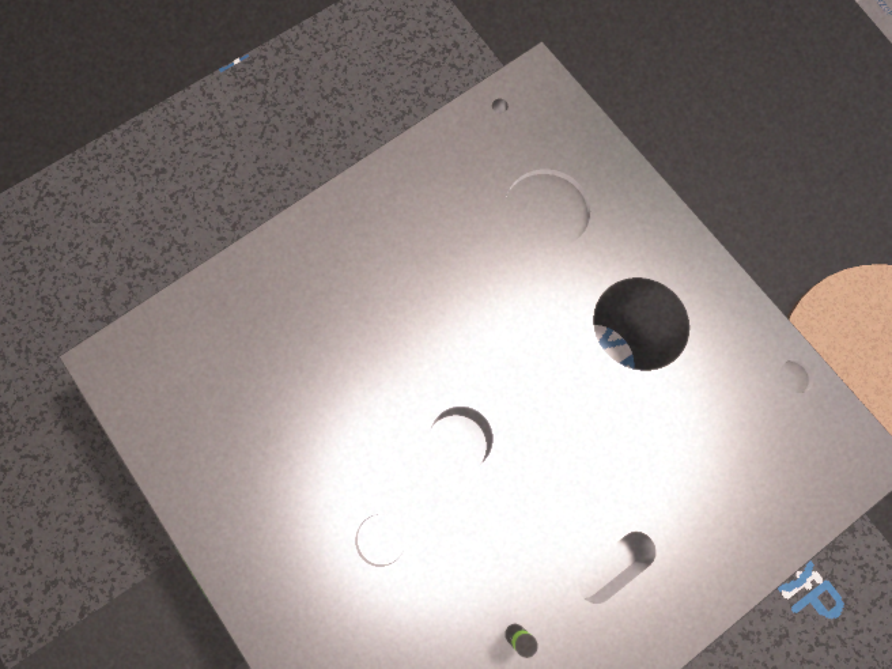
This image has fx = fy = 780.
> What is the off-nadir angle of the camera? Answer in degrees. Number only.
14
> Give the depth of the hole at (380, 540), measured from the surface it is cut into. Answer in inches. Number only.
0.6
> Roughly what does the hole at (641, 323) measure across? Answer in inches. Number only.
1.2
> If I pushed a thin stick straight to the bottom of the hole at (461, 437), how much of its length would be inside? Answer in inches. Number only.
0.9
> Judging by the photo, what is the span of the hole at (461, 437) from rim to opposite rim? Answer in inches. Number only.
0.7
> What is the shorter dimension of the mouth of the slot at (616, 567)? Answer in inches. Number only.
0.4
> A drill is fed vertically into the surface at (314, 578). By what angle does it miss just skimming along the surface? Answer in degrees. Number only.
90
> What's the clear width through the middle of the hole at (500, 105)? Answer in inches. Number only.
0.2
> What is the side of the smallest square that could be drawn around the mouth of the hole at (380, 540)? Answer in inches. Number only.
0.6
